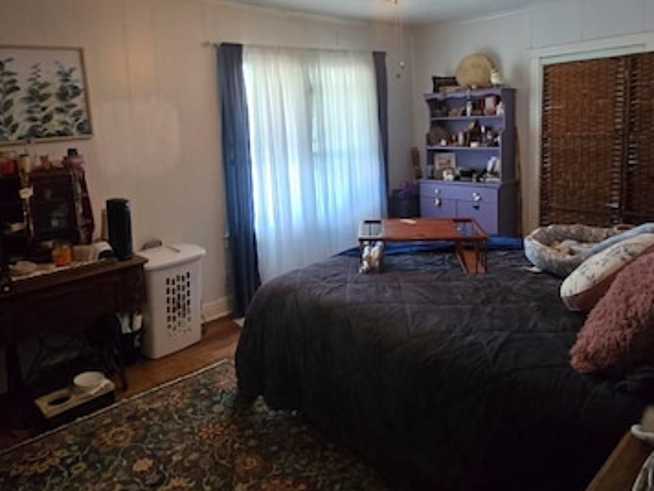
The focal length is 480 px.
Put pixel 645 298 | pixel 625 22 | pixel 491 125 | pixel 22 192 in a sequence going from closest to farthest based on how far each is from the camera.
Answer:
pixel 645 298, pixel 22 192, pixel 625 22, pixel 491 125

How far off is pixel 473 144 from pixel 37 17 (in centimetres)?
360

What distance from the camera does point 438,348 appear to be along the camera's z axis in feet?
6.06

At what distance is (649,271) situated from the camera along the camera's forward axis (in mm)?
1665

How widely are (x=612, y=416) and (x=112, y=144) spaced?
290 cm

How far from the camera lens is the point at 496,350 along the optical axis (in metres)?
1.76

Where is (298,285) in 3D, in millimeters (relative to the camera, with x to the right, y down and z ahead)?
(-151, 180, 2442)

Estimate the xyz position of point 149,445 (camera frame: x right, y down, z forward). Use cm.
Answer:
(-84, 91, 237)

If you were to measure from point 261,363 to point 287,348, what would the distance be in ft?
0.80

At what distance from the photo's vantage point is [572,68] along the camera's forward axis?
138 inches

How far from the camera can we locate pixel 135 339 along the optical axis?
3.16 m

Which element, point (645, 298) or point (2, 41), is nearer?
point (645, 298)

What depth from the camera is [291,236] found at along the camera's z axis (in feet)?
13.4

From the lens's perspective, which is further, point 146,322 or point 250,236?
point 250,236

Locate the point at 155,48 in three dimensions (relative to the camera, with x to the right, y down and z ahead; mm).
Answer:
(-1179, -1352, 3060)

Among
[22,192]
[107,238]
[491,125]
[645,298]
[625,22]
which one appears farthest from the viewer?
[491,125]

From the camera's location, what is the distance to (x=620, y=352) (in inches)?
59.8

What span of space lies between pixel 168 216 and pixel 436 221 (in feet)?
6.10

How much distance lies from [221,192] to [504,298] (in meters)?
2.24

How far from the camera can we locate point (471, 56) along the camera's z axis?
4418mm

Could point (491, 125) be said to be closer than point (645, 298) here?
No

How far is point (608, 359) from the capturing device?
1536 mm

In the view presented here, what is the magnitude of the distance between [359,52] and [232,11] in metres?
1.38
